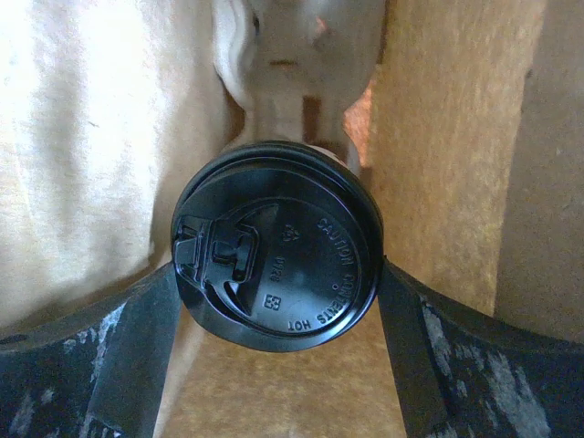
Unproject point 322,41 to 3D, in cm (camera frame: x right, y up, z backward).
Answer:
(1.6, 10.3, -20.4)

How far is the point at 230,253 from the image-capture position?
12.5cm

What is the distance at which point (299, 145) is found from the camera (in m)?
0.127

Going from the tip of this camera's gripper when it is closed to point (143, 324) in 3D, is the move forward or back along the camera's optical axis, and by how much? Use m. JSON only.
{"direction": "back", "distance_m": 0.066}

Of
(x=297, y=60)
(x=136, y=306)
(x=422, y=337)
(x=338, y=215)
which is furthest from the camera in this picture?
(x=297, y=60)

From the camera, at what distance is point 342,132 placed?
0.213 m

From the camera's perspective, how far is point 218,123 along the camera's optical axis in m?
0.202

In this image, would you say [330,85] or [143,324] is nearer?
[143,324]

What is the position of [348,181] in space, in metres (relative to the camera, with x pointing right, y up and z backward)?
(0.018, 0.013, -0.121)

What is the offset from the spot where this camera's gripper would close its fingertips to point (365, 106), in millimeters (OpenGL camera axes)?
(48, 87, -61)

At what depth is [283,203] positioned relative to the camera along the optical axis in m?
0.120

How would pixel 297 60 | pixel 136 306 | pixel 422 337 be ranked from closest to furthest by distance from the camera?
pixel 422 337 → pixel 136 306 → pixel 297 60

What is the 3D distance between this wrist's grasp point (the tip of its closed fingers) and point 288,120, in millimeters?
102

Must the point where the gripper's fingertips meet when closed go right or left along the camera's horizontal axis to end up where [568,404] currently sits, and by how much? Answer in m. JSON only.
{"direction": "right", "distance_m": 0.029}

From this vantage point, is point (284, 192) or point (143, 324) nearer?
point (143, 324)

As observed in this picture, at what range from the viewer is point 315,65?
207 mm

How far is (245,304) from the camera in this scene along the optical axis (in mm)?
126

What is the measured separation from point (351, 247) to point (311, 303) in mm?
24

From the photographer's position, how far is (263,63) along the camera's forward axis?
20.5 centimetres

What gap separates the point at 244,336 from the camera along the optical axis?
12.9 cm

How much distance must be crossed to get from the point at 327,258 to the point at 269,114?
122 millimetres

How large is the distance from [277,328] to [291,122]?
0.130 meters

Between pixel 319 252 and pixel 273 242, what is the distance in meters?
0.016

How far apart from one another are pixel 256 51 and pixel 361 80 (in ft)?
0.205

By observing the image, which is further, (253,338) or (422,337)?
(253,338)

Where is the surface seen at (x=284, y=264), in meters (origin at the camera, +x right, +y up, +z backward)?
(-0.004, -0.015, -0.123)

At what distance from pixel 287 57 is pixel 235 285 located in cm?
14.3
